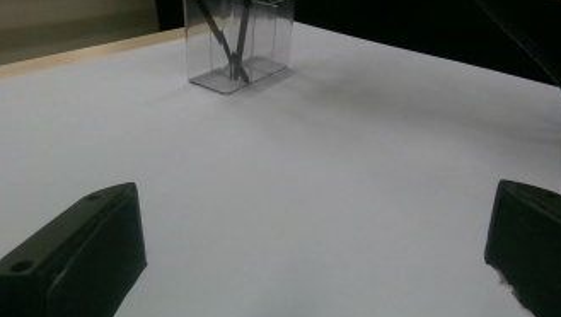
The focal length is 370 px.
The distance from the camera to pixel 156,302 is 174 millimeters.
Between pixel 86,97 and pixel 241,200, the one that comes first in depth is pixel 241,200.
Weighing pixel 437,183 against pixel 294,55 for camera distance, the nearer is pixel 437,183.
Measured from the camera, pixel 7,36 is 1261 millimeters away.
